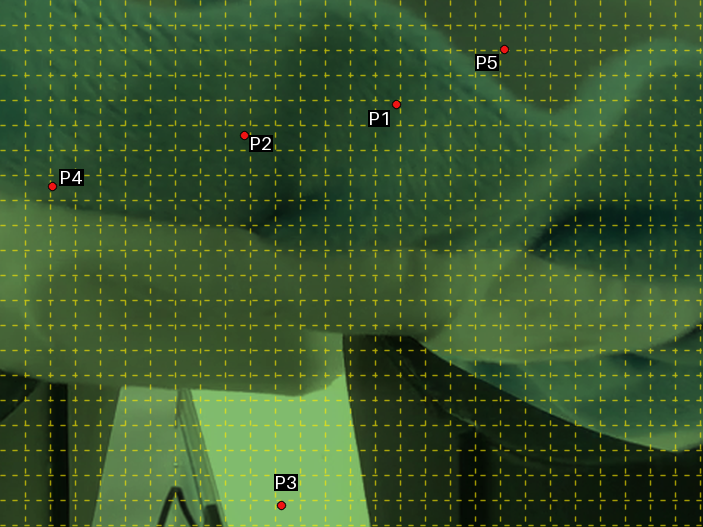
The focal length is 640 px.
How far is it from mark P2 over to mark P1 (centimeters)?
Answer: 1.8 centimeters
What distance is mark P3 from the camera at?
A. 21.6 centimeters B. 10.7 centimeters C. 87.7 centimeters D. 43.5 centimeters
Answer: D
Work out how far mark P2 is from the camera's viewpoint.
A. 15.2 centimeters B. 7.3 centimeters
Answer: B
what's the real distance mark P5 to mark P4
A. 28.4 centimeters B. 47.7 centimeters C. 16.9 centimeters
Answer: C
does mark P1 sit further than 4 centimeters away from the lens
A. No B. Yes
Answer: B
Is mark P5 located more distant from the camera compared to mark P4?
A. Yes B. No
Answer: A
